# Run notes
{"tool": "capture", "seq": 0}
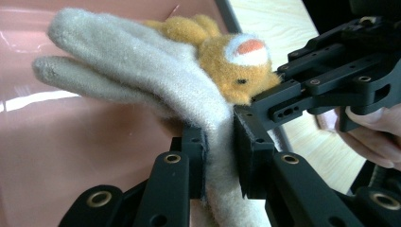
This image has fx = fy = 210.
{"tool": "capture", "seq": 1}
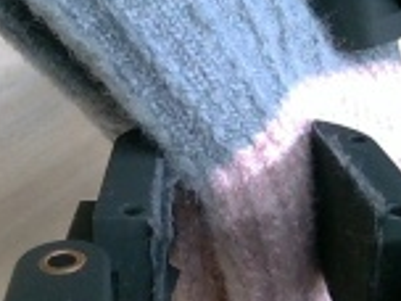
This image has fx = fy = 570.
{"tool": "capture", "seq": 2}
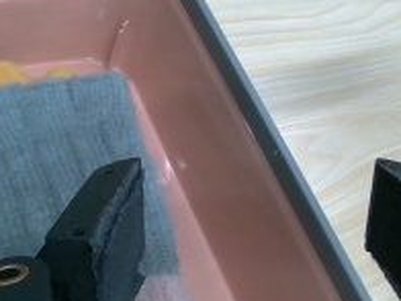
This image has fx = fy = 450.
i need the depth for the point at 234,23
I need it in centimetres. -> Around 35.5 centimetres
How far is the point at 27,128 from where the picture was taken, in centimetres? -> Around 18.0 centimetres
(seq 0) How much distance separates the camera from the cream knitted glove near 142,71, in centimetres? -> Around 8.2 centimetres
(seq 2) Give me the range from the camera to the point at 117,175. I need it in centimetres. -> Around 9.3 centimetres
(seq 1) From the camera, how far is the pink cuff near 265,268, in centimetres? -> Around 9.3 centimetres
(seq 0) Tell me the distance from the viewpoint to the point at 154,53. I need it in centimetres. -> Around 8.5 centimetres
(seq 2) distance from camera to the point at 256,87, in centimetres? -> Around 32.9 centimetres
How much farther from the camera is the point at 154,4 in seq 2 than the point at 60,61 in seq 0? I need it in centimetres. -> 15.8 centimetres
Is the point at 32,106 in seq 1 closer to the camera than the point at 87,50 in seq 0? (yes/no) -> No
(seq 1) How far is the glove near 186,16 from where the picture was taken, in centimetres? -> Around 9.1 centimetres
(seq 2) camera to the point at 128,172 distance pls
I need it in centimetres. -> Around 9.4 centimetres
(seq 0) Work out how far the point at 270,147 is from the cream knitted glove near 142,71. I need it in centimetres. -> Around 5.6 centimetres
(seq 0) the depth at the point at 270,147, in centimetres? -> Around 7.1 centimetres
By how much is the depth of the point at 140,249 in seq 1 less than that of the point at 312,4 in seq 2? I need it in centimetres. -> 33.0 centimetres
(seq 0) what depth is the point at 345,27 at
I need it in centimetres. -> Around 15.0 centimetres
